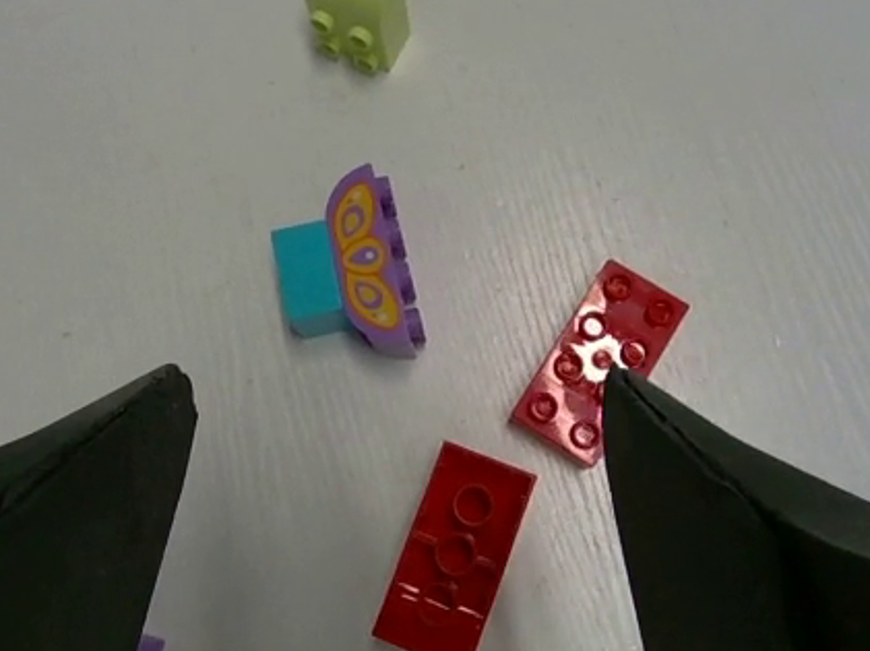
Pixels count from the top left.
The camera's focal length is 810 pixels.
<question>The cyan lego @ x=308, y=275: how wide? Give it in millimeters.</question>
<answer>roughly 18 millimeters</answer>
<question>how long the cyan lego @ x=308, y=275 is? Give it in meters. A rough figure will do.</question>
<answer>Roughly 0.04 meters at its longest.</answer>
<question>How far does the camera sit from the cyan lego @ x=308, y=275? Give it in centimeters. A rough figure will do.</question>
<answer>27 centimeters or so.</answer>
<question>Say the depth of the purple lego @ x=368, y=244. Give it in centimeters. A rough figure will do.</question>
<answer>It's roughly 27 centimeters from the lens.</answer>
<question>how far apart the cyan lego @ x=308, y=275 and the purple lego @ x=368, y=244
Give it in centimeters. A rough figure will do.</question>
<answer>Around 2 centimeters, point to point.</answer>
